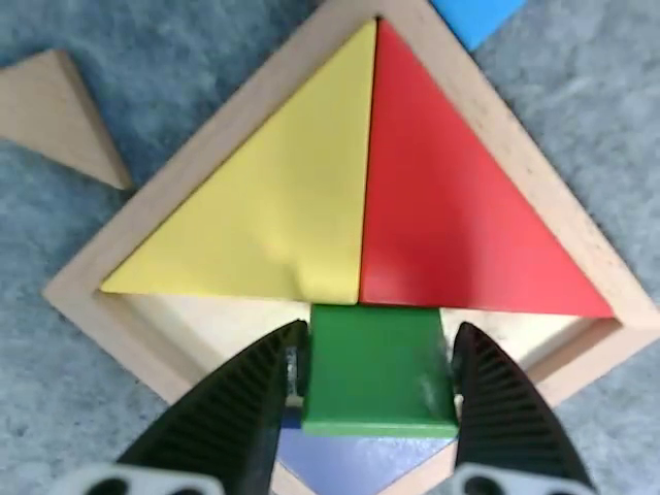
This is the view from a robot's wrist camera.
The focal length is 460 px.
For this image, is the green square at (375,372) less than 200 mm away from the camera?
Yep
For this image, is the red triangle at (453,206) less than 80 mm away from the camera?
Nope
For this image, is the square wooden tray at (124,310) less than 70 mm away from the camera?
Nope
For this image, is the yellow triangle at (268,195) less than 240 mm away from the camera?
Yep
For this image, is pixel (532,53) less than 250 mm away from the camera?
Yep
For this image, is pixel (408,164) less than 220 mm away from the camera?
Yep
